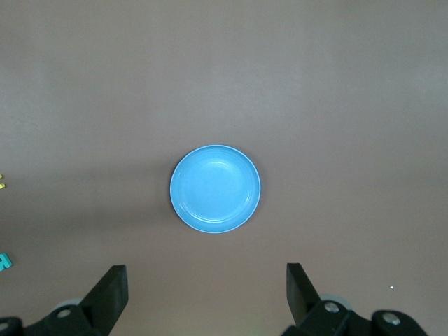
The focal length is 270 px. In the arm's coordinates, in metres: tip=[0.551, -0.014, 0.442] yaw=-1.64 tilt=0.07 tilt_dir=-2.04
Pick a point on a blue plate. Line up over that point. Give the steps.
Blue plate: pixel (215, 190)
Going straight down, the gripper lands at: (204, 167)
Error right in the image ~ 0.022 m
Error up in the image ~ -0.052 m
Image right, in the arm's axes = (cos(yaw), sin(yaw)) = (cos(-1.64), sin(-1.64)) = (-0.069, -0.998)
Image up, in the arm's axes = (-sin(yaw), cos(yaw)) = (0.998, -0.069)
Move = error right * image right + error up * image up = 0.022 * (-0.069, -0.998) + (-0.052) * (0.998, -0.069) = (-0.053, -0.018) m
Target = tip + move = (0.551, -0.014) + (-0.053, -0.018) = (0.498, -0.032) m
Distance to move = sqrt((-0.053)**2 + (-0.018)**2) = 0.056 m
Already lined up (within 0.02 m)? 0.056 >= 0.02, so no
